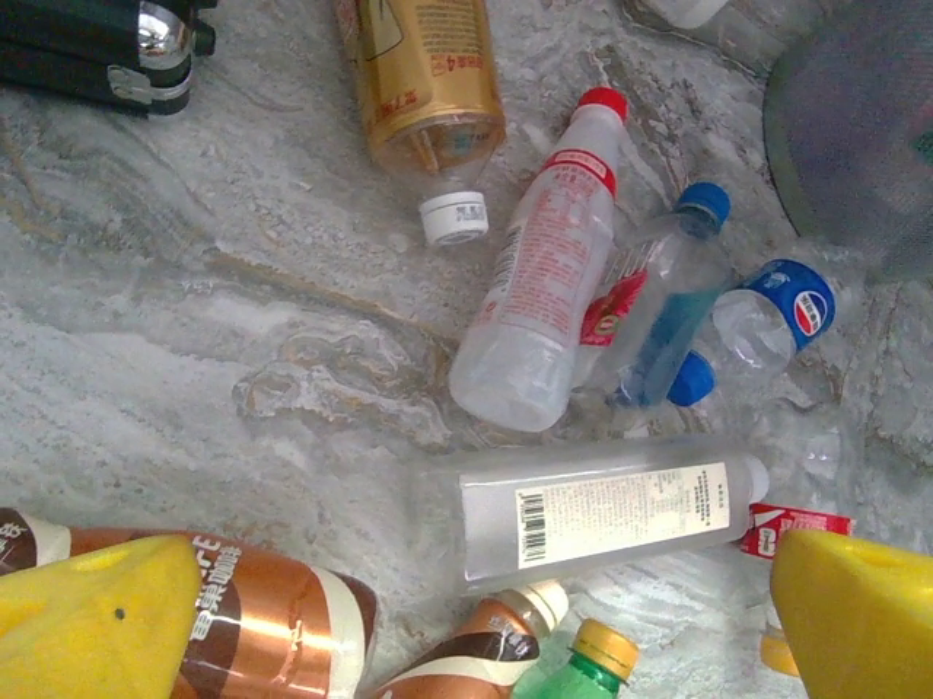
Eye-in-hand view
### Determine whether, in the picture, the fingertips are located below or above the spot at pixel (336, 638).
above

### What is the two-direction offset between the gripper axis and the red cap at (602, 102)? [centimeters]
right: 6.9, then up: 5.9

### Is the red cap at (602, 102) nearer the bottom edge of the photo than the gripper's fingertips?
no

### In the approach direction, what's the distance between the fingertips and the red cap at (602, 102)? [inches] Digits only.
11.3

